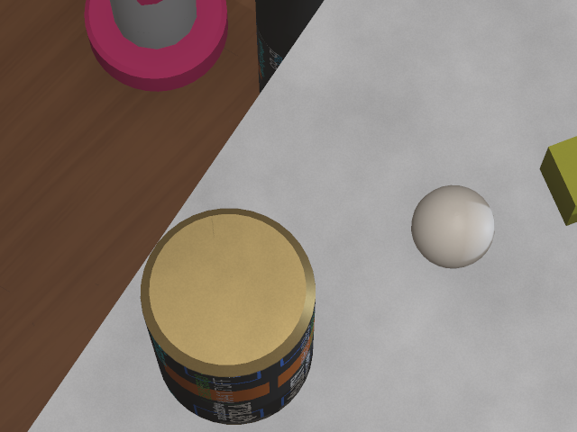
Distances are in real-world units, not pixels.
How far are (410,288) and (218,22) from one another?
602 millimetres

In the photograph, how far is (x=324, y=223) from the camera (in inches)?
34.76

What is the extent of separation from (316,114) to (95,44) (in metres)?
0.561

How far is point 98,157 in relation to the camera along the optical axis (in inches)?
56.47

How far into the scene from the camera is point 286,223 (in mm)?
883

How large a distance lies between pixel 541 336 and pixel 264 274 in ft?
0.561

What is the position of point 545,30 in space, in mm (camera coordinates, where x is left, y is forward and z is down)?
(-130, 914, -94)

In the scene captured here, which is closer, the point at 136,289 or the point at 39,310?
the point at 136,289

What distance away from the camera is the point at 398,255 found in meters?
0.878

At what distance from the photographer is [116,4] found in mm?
1369

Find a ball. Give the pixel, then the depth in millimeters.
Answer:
[453, 227], 841 millimeters

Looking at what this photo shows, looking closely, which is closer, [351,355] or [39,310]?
[351,355]

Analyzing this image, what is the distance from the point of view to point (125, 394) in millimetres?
857

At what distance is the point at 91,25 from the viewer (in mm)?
1431

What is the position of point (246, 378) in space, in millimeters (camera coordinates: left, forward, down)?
(18, 758, 68)

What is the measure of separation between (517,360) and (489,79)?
145mm

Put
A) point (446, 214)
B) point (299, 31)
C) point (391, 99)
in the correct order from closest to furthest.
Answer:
point (446, 214) < point (391, 99) < point (299, 31)

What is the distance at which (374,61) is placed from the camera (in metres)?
0.909
